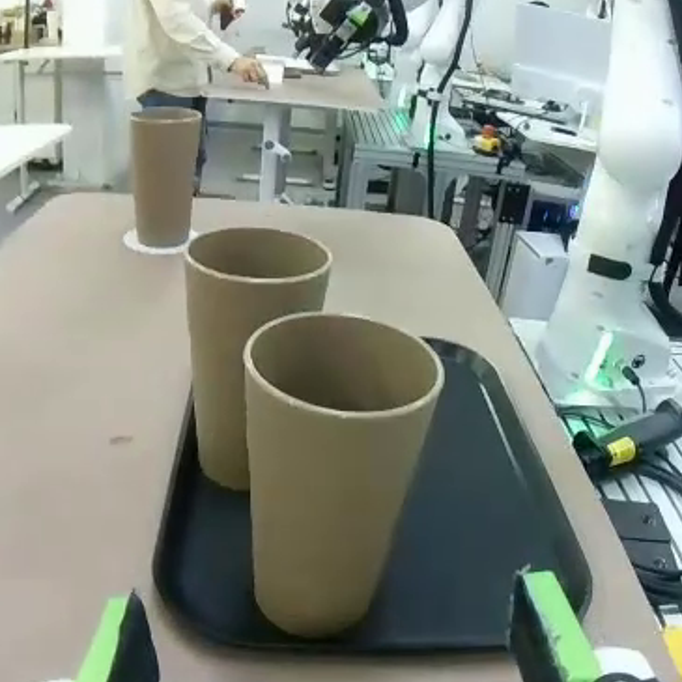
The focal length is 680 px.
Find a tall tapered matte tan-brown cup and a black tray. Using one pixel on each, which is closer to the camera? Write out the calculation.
Tall tapered matte tan-brown cup: at (342, 389), depth: about 34.4 cm
Black tray: at (483, 516), depth: about 44.7 cm
Depths: 34.4 < 44.7
Closer: tall tapered matte tan-brown cup
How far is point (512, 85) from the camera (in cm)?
240.4
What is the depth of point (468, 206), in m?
2.419
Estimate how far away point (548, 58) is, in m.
2.268
